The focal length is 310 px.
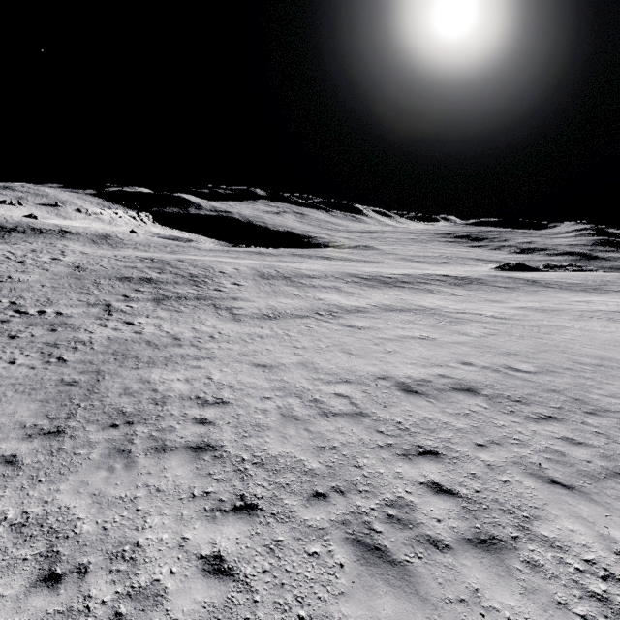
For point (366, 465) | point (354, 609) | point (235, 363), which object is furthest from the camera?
point (235, 363)

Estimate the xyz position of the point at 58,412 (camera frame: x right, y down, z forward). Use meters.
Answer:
(-7.23, 2.94, 8.91)

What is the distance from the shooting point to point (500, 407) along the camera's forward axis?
29.6 feet

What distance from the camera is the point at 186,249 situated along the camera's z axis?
73688 millimetres

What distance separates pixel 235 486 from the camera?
19.8ft

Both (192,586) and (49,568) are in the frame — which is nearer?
(192,586)

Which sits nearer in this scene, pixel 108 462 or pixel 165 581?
pixel 165 581

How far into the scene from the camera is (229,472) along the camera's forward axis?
6.46 m

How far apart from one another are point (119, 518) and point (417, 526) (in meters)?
5.10

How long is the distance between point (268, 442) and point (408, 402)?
439cm

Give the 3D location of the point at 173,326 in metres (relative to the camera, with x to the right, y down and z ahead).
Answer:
(-7.69, 0.96, 17.52)

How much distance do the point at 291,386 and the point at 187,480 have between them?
4.72 m

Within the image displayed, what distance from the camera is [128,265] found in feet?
108

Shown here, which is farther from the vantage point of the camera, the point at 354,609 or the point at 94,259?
the point at 94,259

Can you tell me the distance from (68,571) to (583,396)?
13150mm

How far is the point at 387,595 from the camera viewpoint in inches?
164

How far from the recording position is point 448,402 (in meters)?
9.32

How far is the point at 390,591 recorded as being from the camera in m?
4.22

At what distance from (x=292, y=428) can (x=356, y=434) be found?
1634mm

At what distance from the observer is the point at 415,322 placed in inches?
790

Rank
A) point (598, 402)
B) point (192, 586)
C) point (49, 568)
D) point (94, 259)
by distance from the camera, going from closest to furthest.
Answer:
point (192, 586) → point (49, 568) → point (598, 402) → point (94, 259)

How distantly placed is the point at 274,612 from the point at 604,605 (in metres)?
4.28

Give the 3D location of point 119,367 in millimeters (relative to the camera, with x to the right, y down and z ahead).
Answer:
(-7398, 2240, 12047)
